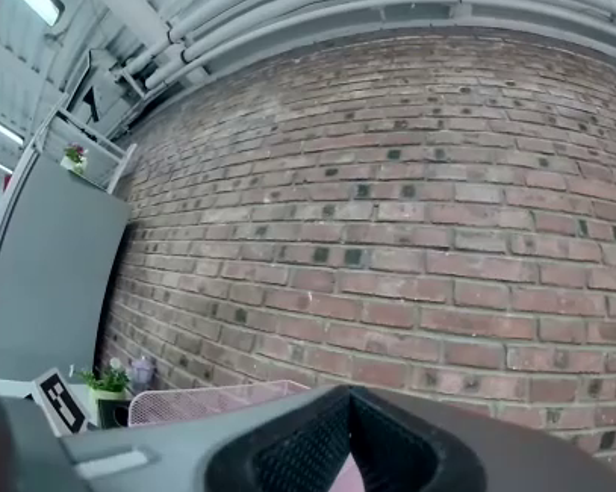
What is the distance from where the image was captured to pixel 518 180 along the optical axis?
39.4cm

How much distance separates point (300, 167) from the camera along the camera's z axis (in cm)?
68.0

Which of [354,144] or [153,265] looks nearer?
[354,144]

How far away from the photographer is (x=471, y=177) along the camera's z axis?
1.468ft

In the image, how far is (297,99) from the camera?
847 mm

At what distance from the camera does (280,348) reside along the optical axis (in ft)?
1.625

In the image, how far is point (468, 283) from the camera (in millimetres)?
373

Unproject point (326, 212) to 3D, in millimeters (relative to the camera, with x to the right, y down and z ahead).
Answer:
(45, -85, 578)

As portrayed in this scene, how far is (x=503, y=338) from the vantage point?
0.306 meters

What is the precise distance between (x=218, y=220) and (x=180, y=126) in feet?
3.164

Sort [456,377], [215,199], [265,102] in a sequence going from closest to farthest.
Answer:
[456,377] → [215,199] → [265,102]

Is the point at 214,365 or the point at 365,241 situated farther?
the point at 214,365

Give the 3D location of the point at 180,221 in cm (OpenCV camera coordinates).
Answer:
(-49.2, -9.9, 85.9)

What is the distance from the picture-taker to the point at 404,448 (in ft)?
0.168

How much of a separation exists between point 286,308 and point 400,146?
51.1 centimetres

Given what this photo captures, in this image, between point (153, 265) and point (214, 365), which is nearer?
point (214, 365)

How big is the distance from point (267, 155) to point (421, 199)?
0.531 m

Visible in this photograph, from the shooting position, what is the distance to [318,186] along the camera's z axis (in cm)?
62.1

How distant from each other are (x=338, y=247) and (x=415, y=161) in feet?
0.977

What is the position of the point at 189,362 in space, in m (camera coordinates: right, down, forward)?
(-0.359, 0.329, 0.601)

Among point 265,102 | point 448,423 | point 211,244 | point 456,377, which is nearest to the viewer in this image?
point 448,423

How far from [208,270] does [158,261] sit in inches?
12.63

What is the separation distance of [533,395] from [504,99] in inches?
31.54
